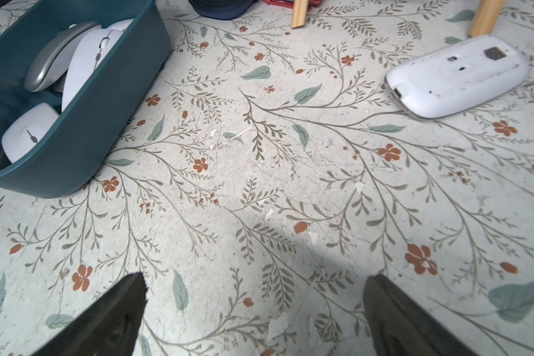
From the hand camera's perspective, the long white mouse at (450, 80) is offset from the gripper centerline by 5.0 centimetres up.
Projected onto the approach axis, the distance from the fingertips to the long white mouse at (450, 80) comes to 13.2 centimetres.
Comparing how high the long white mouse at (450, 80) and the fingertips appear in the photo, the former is higher.
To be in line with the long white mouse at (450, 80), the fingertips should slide 15.3 centimetres to the right.
